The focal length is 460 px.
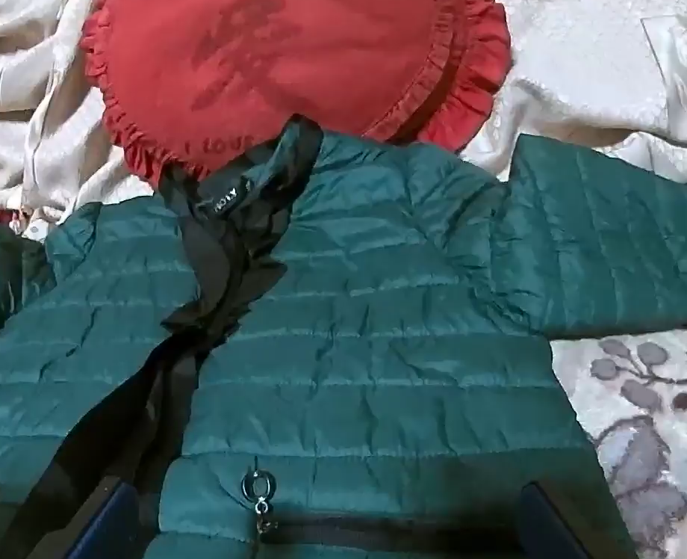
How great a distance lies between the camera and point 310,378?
240 millimetres

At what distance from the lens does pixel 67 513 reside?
16.7cm

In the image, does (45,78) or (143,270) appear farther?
(45,78)

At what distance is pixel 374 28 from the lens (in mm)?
388

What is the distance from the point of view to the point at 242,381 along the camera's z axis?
0.242 metres

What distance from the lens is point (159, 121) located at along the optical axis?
42.9 centimetres

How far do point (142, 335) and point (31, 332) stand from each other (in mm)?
118

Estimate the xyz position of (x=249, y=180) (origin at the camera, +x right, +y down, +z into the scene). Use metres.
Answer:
(-0.088, -0.096, 0.427)

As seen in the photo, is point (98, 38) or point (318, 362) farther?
point (98, 38)

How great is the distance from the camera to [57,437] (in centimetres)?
21.7

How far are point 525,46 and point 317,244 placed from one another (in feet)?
1.046

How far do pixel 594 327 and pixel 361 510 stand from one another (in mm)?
214

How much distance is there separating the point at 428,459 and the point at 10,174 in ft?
2.303

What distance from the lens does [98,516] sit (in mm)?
76

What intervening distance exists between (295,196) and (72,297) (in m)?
0.221

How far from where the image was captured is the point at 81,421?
0.698 ft

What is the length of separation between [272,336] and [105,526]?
204 millimetres

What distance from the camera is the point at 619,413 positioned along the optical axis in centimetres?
22.4

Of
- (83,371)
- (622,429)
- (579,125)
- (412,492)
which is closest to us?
(412,492)

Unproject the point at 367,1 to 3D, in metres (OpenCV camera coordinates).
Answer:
(0.025, -0.263, 0.376)

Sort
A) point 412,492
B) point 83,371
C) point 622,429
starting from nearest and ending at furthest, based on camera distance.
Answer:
point 412,492 → point 622,429 → point 83,371

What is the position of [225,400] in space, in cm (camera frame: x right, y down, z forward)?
(-6.2, 6.2, 22.8)

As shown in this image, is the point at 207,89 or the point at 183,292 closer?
the point at 183,292
